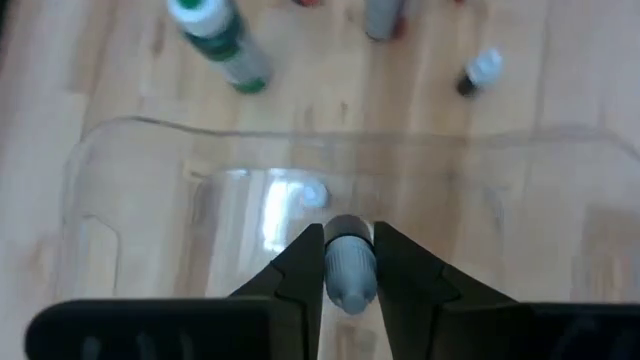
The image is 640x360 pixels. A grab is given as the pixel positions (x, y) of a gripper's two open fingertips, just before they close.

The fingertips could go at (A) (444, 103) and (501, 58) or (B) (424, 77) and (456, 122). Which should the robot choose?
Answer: A

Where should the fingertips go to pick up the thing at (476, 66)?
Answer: [[448, 55], [497, 105]]

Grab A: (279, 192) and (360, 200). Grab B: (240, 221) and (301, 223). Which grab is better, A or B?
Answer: A

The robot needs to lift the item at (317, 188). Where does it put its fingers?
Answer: [[295, 196], [344, 195]]

